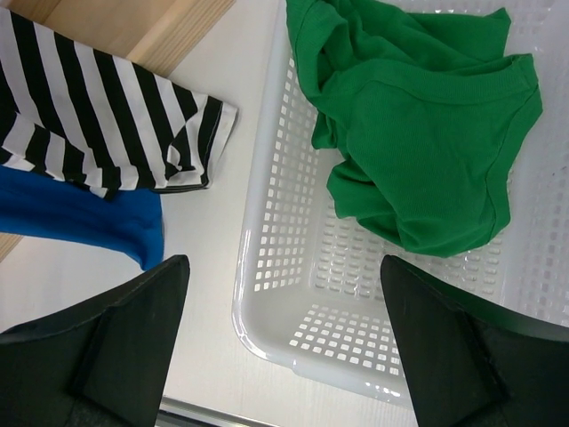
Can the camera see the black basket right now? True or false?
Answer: false
